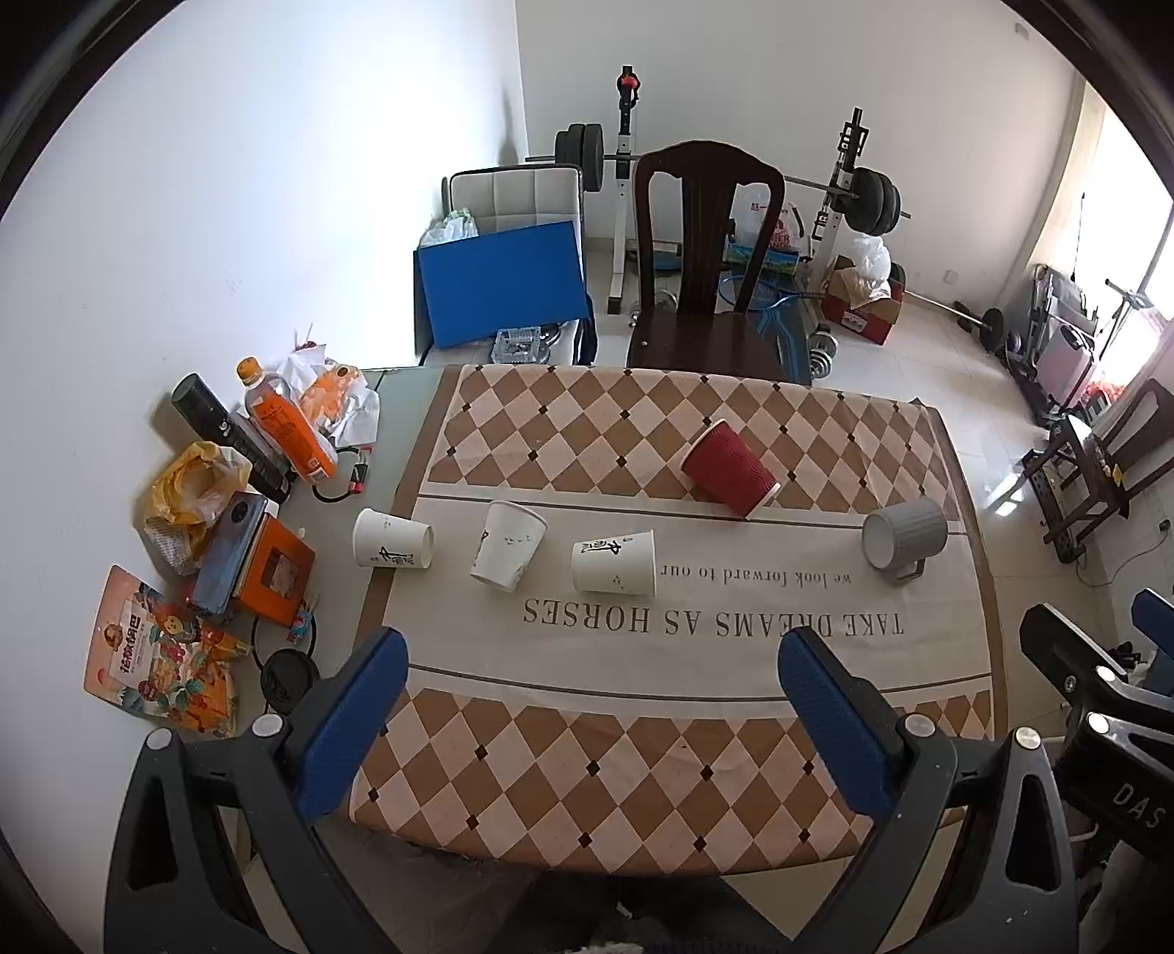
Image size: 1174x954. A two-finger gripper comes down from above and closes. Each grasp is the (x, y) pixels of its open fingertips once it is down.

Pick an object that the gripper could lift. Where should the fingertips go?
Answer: [[475, 538], [542, 558]]

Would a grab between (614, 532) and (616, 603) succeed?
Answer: Yes

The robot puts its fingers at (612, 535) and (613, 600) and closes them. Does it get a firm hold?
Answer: Yes

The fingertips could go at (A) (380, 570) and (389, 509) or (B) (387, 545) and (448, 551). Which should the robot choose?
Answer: A

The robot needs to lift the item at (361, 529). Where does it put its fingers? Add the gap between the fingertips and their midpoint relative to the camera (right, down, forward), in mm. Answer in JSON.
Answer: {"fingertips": [[382, 574], [398, 511]], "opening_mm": 85, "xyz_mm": [-244, 55, 513]}

